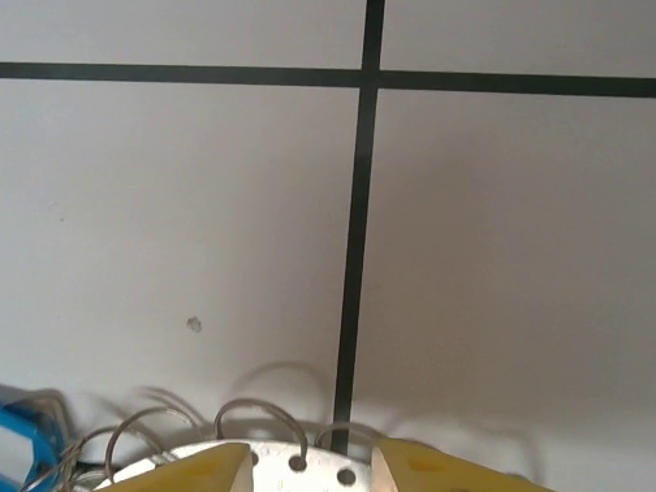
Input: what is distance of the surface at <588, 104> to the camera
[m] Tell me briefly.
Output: From the lens, the surface at <588, 104> is about 0.111 m away.
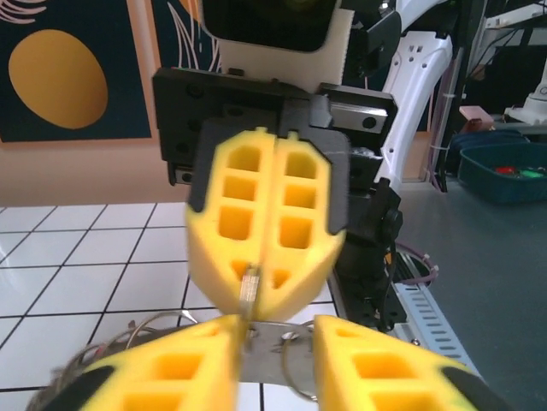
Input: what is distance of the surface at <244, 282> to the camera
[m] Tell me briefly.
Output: From the lens, the surface at <244, 282> is about 0.095 m away.
